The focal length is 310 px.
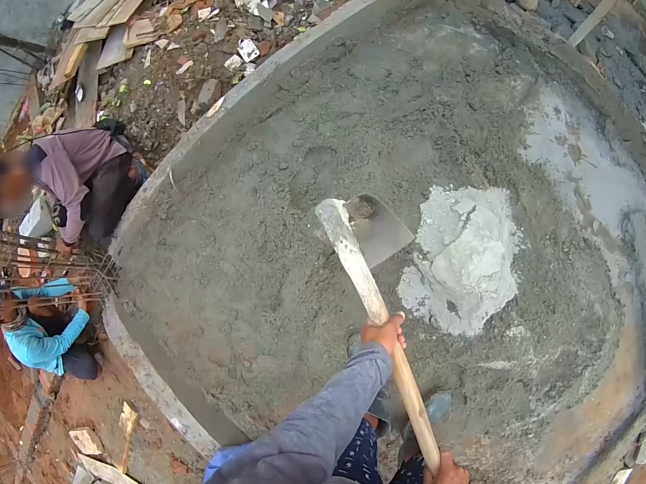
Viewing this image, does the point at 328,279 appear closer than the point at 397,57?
Yes

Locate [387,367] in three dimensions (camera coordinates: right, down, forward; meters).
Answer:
(0.108, 0.215, 0.500)

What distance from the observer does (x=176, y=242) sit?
55.82 inches

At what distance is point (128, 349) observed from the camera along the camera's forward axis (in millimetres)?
1185

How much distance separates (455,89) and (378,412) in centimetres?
146.2

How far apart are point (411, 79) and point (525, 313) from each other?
1191mm

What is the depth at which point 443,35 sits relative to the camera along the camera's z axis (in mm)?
1379

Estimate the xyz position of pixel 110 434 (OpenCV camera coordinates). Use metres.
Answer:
(-1.464, 1.238, 1.429)

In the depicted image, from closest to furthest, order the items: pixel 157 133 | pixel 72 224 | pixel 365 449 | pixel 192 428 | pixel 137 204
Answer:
pixel 365 449
pixel 72 224
pixel 192 428
pixel 137 204
pixel 157 133

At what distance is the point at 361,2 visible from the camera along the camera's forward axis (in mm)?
1177

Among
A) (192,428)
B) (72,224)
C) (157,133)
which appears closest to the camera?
(72,224)

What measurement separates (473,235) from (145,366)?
1.46 m

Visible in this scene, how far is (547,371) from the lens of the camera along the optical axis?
103.3 cm

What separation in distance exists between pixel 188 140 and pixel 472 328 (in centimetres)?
139.4

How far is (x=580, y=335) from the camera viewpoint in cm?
98.1

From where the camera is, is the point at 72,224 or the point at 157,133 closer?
the point at 72,224

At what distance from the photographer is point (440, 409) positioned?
113.1 centimetres

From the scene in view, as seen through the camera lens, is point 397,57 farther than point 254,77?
Yes

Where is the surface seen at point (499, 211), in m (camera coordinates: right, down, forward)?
(0.713, -0.131, 1.125)

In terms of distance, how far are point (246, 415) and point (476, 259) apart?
3.882 feet

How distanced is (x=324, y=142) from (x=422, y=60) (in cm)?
72.1

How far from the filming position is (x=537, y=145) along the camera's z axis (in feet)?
4.14

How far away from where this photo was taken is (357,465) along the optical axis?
22.81 inches
